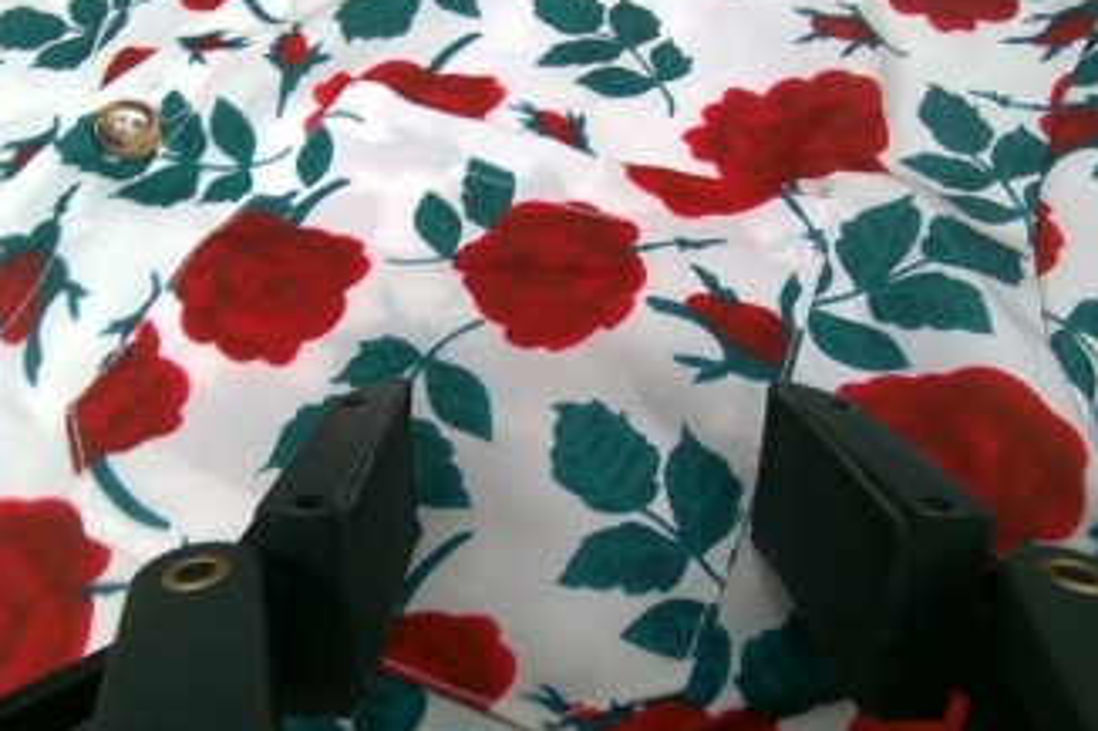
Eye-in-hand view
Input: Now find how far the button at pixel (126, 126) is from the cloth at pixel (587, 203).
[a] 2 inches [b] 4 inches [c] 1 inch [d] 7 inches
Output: [b] 4 inches
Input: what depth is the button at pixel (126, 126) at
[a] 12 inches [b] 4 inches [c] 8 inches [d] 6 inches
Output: [d] 6 inches
